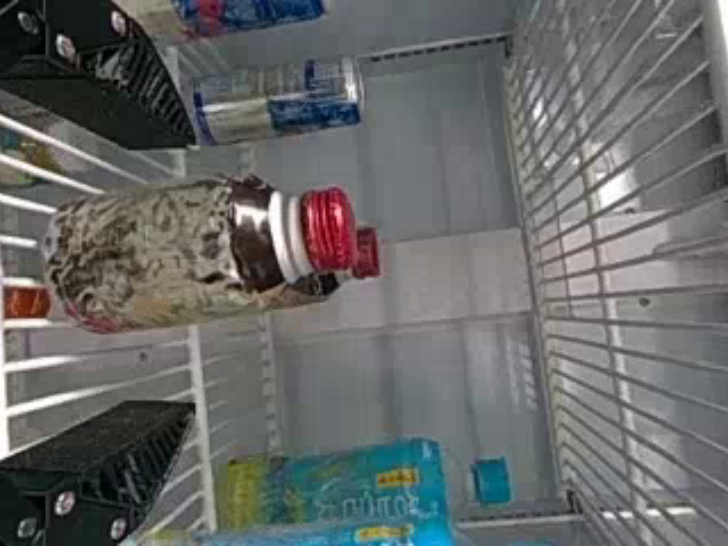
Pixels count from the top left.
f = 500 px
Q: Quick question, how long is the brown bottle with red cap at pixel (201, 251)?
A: 13cm
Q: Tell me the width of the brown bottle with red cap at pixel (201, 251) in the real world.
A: 6cm
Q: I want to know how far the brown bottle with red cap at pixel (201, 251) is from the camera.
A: 20cm
